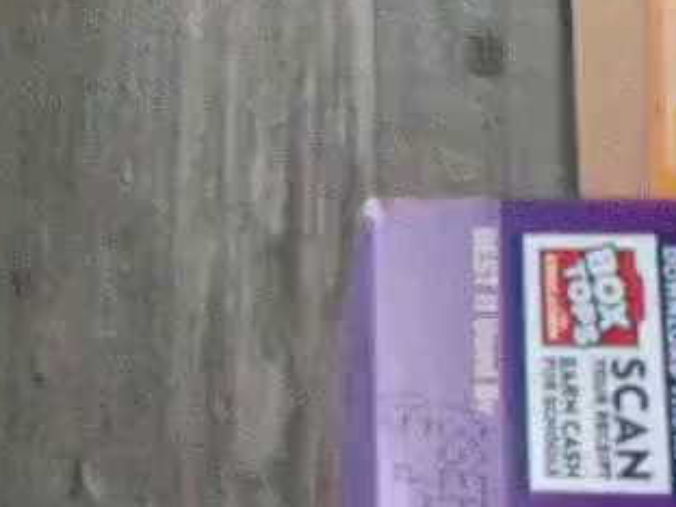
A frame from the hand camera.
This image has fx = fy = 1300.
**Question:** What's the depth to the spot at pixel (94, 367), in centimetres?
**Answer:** 46.7 centimetres.

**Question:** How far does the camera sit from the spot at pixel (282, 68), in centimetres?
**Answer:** 49.7 centimetres.

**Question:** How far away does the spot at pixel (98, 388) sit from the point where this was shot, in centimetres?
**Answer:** 46.4 centimetres.

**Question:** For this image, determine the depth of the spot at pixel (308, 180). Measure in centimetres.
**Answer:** 48.4 centimetres.

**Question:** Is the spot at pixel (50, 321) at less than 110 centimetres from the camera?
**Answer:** Yes.

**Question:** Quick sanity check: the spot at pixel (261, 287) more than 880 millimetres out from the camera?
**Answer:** No.

